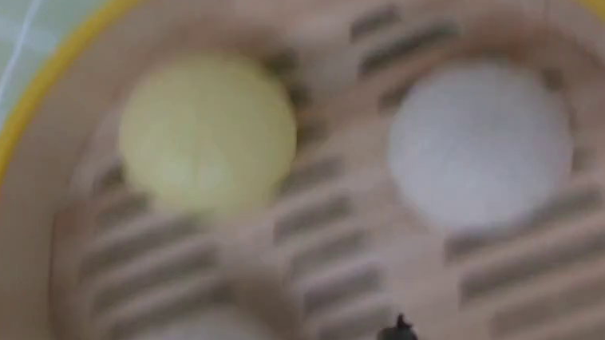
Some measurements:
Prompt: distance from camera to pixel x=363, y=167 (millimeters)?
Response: ~229 mm

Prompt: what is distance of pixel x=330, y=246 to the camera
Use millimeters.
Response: ~231 mm

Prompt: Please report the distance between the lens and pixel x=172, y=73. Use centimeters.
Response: ~21.7 cm

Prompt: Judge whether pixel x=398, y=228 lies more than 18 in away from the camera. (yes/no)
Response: no

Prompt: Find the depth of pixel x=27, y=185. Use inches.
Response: ~9.7 in

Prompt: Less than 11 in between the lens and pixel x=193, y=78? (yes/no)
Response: yes

